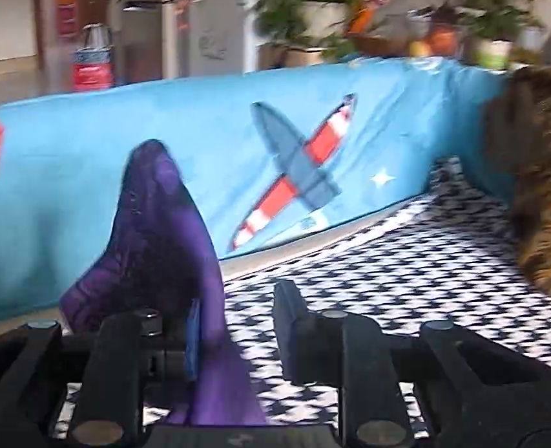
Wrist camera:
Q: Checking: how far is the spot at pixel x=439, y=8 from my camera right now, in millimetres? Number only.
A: 1464
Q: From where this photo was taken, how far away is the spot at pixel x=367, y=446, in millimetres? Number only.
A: 58
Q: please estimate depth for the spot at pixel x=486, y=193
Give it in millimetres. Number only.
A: 545
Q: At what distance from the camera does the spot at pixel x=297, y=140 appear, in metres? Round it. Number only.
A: 0.49
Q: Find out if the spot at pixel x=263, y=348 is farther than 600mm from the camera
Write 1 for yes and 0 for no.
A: 0
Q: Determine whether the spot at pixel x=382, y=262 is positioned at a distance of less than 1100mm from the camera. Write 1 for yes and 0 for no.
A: 1
